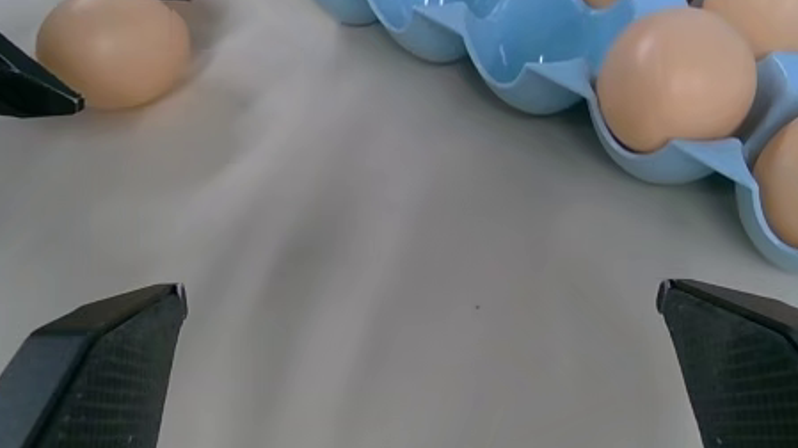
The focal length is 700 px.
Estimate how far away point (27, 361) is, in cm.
7.0
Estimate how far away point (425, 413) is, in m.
0.167
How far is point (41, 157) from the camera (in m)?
0.247
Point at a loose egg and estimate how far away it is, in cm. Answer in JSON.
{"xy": [112, 45], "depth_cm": 24.2}
